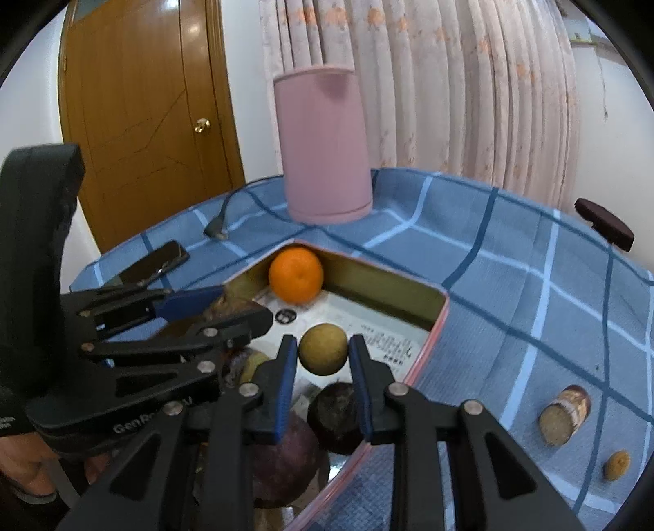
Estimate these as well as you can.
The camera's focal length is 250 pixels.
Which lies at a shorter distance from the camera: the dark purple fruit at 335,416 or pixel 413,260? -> dark purple fruit at 335,416
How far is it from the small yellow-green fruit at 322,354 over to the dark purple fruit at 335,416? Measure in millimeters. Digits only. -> 36
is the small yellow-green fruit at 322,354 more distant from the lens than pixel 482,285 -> no
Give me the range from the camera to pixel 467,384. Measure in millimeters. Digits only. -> 141
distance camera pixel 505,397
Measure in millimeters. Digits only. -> 123
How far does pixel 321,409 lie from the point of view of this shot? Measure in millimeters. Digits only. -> 120
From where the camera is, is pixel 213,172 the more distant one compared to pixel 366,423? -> yes
